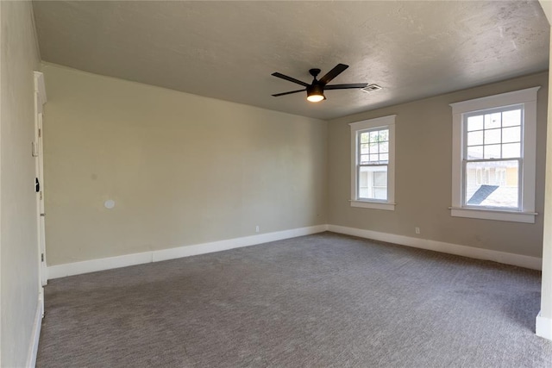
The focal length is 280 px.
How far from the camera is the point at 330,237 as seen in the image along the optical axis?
6035 millimetres

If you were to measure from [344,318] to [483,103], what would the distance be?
13.0ft

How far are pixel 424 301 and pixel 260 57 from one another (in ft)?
10.5

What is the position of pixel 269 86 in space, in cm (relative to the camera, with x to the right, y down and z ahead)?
(-10, -148, 431)

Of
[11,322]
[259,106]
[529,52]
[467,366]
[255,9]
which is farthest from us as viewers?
[259,106]

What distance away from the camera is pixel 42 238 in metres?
3.44

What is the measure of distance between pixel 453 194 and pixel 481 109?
1.38 meters

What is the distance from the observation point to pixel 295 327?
7.93 feet

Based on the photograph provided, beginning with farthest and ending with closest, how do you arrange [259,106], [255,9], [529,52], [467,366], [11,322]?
[259,106] → [529,52] → [255,9] → [467,366] → [11,322]

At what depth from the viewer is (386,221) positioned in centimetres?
566

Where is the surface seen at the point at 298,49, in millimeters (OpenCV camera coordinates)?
(249, -1463, 3080)

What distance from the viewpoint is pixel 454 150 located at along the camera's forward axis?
15.3ft

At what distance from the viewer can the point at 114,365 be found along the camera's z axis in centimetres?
193

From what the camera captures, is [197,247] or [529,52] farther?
[197,247]

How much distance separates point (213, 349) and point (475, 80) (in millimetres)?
4806

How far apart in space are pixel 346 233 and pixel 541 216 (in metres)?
3.31

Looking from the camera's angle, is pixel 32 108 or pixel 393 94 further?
pixel 393 94

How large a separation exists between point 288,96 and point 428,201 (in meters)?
3.09

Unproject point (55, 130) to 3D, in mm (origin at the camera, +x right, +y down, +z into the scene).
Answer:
(-2797, -679, 3594)

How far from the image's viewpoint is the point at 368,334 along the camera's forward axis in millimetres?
2303

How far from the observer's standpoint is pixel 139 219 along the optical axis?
13.8 feet

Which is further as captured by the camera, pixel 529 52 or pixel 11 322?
pixel 529 52

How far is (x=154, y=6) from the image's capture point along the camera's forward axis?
238 centimetres
